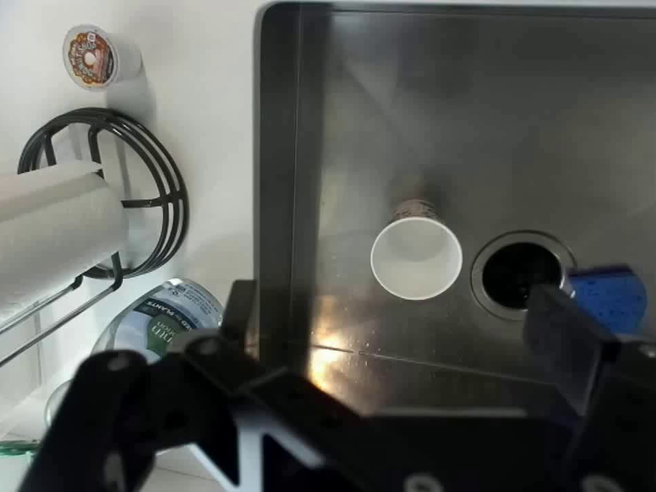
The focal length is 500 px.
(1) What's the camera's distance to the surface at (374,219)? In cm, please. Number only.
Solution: 61.6
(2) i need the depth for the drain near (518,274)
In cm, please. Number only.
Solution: 61.7
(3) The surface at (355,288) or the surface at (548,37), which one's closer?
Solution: surface at (548,37)
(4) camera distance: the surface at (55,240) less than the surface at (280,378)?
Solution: No
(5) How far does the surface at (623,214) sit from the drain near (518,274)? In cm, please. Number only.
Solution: 12.5
